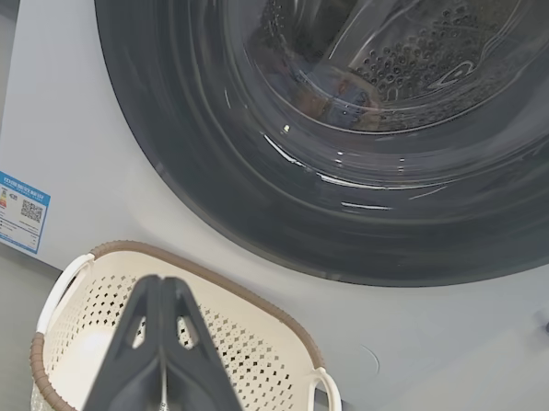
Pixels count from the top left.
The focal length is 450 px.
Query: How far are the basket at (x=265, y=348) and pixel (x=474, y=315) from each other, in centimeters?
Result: 21.1 cm
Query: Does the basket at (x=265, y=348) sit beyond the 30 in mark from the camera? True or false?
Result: False
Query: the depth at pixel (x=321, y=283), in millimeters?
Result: 495 mm
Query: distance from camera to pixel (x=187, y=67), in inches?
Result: 13.2 in
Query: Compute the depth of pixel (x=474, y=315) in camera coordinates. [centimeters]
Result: 50.6 cm
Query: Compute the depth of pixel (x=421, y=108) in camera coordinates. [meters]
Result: 0.411 m
